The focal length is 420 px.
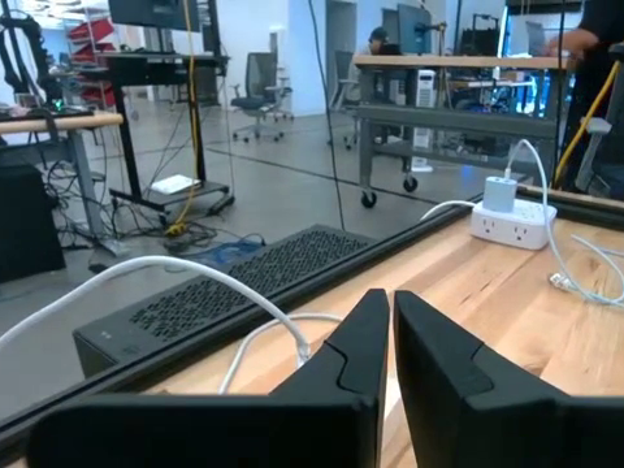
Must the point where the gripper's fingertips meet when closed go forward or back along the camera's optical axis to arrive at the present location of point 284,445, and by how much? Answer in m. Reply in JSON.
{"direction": "back", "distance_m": 0.072}

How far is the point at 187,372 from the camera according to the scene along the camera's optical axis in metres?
0.329

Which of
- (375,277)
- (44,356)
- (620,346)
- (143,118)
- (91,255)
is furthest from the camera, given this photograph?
(143,118)

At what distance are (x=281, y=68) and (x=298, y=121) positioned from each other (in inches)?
24.99

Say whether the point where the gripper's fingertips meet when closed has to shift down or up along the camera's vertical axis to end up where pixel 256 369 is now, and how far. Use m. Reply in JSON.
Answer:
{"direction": "down", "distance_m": 0.081}

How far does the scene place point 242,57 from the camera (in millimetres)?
4549

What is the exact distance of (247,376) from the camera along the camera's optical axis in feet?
1.012

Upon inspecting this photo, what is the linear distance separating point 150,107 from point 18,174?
2.306 meters

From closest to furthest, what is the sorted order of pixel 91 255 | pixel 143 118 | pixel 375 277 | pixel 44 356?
1. pixel 375 277
2. pixel 44 356
3. pixel 91 255
4. pixel 143 118

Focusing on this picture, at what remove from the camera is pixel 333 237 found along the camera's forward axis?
986mm

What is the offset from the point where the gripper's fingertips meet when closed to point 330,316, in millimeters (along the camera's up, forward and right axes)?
(-56, 278, -3)

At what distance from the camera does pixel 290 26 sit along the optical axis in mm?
4652

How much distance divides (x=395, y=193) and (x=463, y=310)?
9.127ft

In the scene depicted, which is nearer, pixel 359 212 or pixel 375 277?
pixel 375 277

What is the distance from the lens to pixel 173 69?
8.239 ft

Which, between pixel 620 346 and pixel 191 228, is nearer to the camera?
pixel 620 346

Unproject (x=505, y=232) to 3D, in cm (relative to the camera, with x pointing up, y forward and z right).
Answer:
(0.3, 55.6, 26.7)

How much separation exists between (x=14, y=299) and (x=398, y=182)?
252.1cm

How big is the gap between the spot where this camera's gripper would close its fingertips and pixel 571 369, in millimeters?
290

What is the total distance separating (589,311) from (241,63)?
4.686 metres

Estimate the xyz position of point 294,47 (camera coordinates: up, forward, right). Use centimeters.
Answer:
(208.3, 474.6, -18.4)

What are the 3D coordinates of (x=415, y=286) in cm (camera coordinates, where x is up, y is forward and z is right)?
(-5.8, 45.2, 11.4)

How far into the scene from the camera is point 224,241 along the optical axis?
2398mm

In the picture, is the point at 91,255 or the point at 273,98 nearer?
the point at 91,255

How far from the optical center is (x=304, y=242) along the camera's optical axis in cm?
95.5

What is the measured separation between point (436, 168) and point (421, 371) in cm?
391.3

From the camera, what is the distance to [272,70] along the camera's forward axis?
4694 mm
